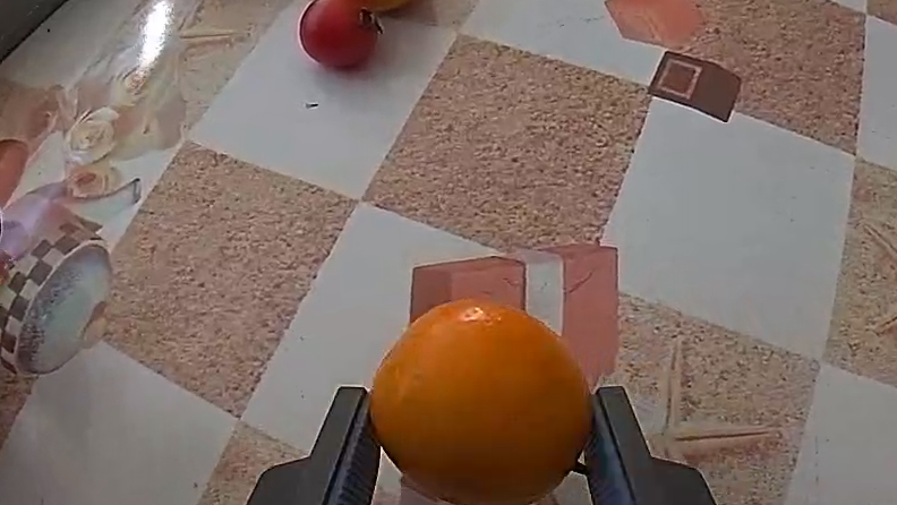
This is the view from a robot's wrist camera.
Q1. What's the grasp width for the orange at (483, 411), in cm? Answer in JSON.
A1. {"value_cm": 3.3}

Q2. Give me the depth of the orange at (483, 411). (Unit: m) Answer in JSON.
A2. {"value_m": 0.098}

